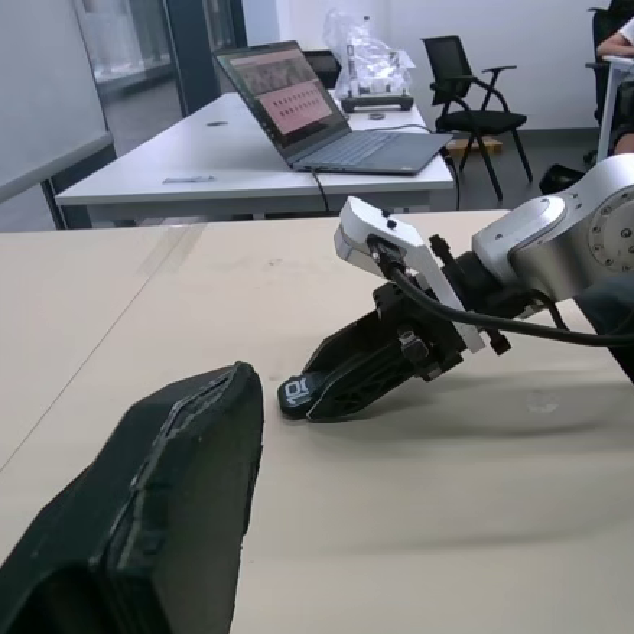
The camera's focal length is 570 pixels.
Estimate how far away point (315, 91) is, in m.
1.195
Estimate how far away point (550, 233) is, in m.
0.314
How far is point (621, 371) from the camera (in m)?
0.388
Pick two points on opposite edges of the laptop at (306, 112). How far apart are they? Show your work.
True size ≈ 40.0 cm
Edge pixels: (217, 59), (410, 175)
Size in pixels = √((410 - 217)² + (175 - 59)²) = 225 px
